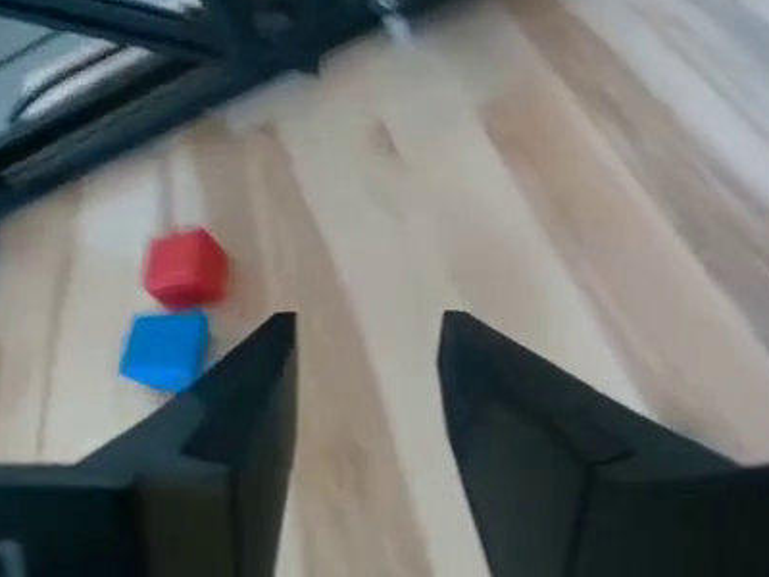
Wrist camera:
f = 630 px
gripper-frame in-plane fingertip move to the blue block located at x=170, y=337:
3.0 inches to the left, 3.5 inches down
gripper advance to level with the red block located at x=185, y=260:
7.3 inches
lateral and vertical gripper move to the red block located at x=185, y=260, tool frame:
2.9 inches to the left, 2.5 inches down
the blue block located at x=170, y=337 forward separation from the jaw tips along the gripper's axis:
6.2 inches
